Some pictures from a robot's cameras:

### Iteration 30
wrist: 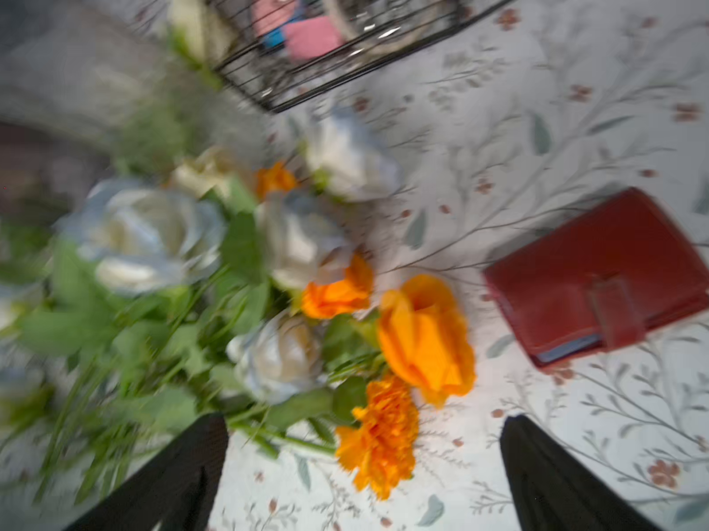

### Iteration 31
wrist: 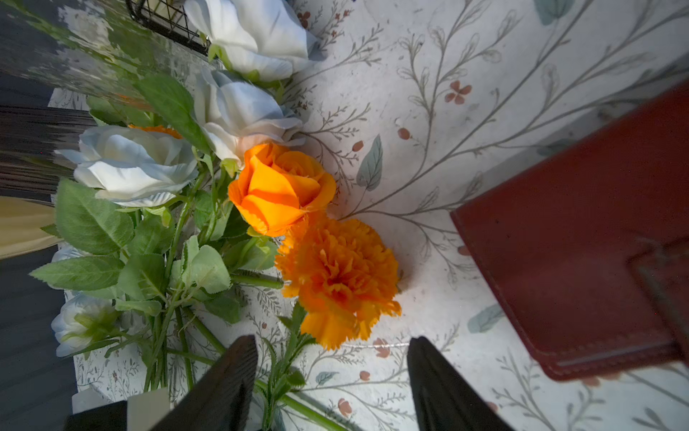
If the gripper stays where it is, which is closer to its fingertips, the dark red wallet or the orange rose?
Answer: the orange rose
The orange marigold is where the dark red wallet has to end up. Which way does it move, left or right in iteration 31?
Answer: left
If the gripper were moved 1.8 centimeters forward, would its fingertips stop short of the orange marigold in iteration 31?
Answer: yes
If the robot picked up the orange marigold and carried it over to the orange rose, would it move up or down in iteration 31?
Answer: up
